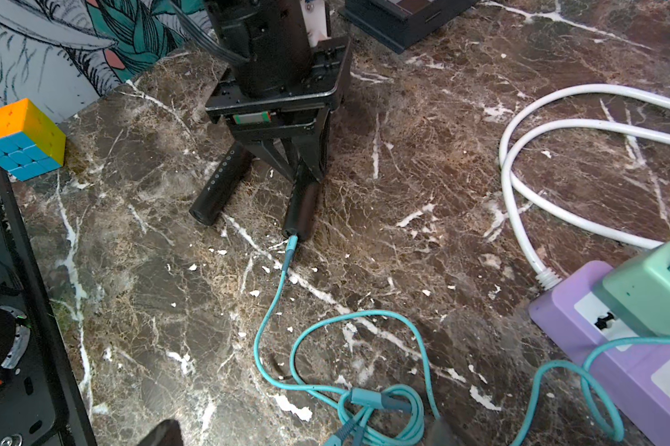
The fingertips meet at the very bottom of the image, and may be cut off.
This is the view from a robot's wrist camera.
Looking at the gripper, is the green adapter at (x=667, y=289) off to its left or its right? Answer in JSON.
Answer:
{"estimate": "right"}
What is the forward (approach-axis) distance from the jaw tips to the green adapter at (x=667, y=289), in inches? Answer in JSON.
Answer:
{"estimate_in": 2.9}
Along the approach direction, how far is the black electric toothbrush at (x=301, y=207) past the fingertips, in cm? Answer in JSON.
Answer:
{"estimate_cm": 20.3}
